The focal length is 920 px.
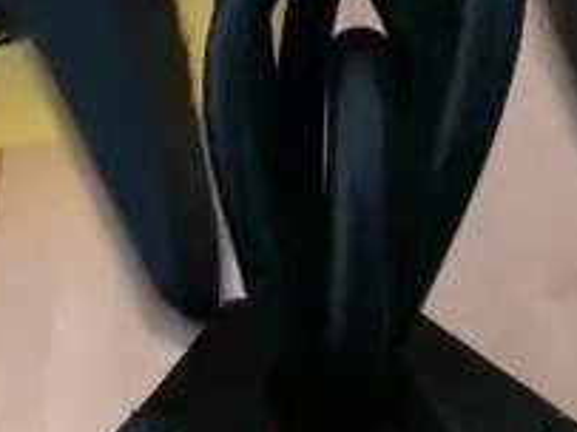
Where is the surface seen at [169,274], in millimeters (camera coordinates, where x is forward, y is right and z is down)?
(85, -11, 5)

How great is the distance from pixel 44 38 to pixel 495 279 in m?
0.283

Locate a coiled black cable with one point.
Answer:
[353,157]

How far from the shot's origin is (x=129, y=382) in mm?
362

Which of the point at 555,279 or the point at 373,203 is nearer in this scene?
the point at 373,203

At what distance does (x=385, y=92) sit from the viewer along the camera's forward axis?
0.273 ft

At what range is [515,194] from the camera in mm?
373

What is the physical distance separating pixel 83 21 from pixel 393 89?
0.033 m

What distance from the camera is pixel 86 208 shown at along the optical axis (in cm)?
41.5

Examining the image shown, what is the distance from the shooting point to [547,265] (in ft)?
1.158

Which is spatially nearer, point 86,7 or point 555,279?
point 86,7

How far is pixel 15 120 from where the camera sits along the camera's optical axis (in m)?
0.424

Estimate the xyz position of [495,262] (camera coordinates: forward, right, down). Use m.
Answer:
(0.358, 0.079, 0.018)

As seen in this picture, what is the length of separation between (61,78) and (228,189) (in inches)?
0.90

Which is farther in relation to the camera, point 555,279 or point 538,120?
point 538,120

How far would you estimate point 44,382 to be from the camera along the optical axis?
37.0 centimetres

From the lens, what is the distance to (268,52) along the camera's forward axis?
0.083 m

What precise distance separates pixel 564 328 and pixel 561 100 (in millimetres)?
108
